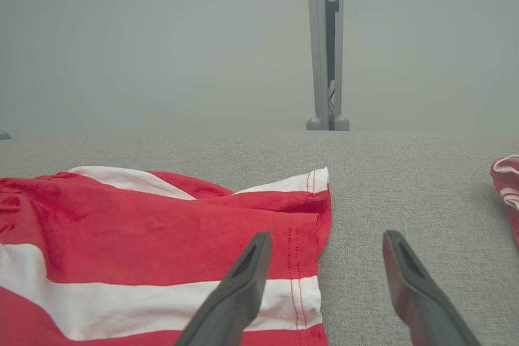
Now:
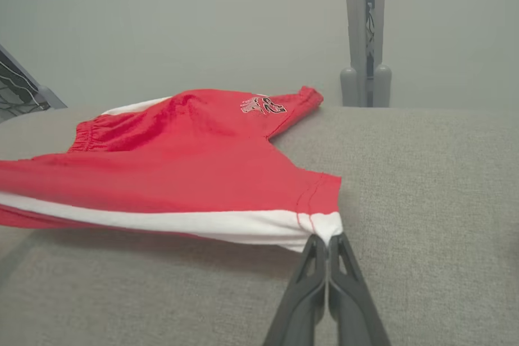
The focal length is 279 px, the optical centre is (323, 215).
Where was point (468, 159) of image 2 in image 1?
[427, 152]
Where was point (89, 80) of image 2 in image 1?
[54, 125]
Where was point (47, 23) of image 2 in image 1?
[22, 68]
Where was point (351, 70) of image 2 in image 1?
[316, 120]
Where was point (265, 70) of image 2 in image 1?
[239, 119]
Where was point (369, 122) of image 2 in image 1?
[346, 134]
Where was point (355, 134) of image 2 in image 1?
[336, 140]
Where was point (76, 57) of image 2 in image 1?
[46, 102]
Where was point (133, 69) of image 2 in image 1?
[106, 115]
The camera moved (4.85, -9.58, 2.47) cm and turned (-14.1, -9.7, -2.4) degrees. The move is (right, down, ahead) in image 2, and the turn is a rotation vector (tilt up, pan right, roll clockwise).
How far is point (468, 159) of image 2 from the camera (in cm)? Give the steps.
Match in image 1: (427, 152)
Lens distortion: small
Corrected for the turn = (427, 152) rotated by (14.1, 9.7, 2.4) degrees = (504, 71)
Parallax in y = 71 − 159 = -88 px
Pixels from centre = 71 − 215 = -144 px
Depth = (focal length × move down − pixels from centre × move ahead) ÷ parallax = (279 × (-9.58) − (-144) × 2.47) ÷ (-88) = (-2672.82 − (-355.68)) ÷ (-88) = -2317.14 ÷ (-88) = 26.3 cm
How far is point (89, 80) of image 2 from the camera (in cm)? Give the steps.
Match in image 1: (54, 125)
Lens distortion: too large to triangulate
Depth ≈ 78.2 cm
